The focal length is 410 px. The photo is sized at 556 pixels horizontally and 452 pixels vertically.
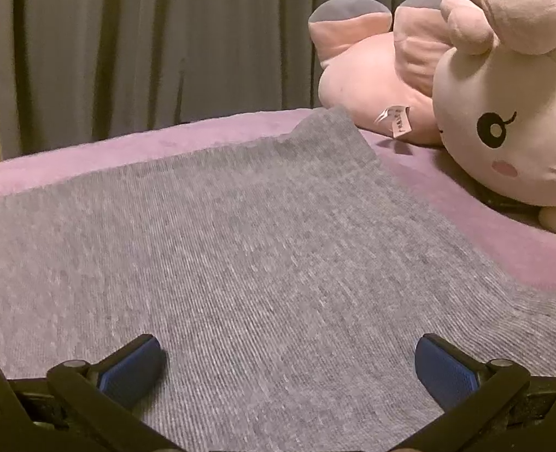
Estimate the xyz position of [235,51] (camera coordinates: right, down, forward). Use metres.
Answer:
(-0.136, -0.557, 1.215)

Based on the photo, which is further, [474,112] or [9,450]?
[474,112]

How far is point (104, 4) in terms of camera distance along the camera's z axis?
987 mm

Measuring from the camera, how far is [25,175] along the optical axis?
0.34 m

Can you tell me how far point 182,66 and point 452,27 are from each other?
1.09 metres

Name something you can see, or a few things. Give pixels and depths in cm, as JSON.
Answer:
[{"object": "pink bed cover", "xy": [528, 268], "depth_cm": 19.6}, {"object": "pink plush rabbit", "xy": [545, 104], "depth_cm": 21.3}]

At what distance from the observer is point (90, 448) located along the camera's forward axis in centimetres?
5.3

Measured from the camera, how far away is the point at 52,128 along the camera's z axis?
3.418 feet

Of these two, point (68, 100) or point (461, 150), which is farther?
point (68, 100)

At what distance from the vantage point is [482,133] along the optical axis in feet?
0.83

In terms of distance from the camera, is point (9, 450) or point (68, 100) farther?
point (68, 100)

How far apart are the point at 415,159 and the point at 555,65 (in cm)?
15.6

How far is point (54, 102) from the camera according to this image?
101.8 cm

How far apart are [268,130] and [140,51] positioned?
885 mm

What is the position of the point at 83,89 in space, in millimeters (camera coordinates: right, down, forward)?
(-561, -397, 1041)

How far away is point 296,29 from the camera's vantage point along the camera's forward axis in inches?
48.80

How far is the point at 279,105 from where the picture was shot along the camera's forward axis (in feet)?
4.35

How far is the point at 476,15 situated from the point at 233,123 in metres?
0.31
